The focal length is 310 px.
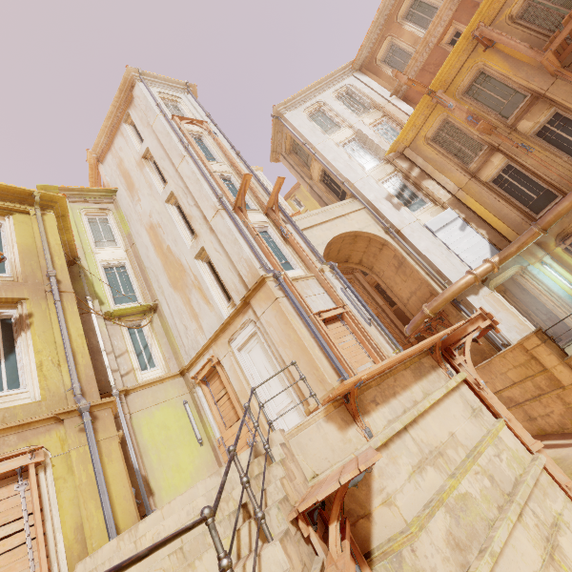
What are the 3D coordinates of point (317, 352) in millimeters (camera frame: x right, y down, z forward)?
(948, 1952, 8930)

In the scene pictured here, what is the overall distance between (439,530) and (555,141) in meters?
15.1

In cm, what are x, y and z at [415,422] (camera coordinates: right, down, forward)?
(264, 279, 614)

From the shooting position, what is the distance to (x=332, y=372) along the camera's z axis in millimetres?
8628

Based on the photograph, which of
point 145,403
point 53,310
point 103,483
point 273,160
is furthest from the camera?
point 273,160

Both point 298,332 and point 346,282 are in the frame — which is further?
point 346,282

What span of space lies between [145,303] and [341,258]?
403 inches

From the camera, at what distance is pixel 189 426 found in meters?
11.2

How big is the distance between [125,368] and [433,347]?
36.3 ft

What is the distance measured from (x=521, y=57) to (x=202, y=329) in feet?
55.9

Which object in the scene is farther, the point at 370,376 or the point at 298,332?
the point at 298,332

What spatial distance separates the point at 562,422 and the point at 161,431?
45.9 feet

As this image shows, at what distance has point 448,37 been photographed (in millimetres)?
16702

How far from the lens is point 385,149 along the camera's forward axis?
57.0 feet

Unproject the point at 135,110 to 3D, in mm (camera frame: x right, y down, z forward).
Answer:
(-8492, -9963, 17572)

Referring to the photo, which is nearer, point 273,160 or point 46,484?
point 46,484

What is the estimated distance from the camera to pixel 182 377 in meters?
12.4

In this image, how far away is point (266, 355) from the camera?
10241 mm

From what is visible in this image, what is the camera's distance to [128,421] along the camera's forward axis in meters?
10.5

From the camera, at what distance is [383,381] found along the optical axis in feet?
21.5

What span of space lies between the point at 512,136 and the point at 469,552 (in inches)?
601

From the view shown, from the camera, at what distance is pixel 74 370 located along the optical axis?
25.7 feet

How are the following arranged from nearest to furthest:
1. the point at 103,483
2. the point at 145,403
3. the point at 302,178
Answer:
the point at 103,483, the point at 145,403, the point at 302,178
